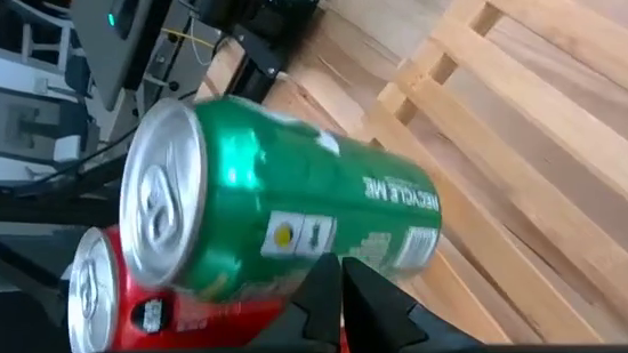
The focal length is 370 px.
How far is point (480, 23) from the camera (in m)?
0.172
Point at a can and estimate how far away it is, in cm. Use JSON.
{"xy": [127, 318], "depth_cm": 12.7}
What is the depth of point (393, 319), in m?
0.067
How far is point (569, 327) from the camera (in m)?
0.140
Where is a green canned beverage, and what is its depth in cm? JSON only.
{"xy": [256, 193], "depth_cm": 9.7}
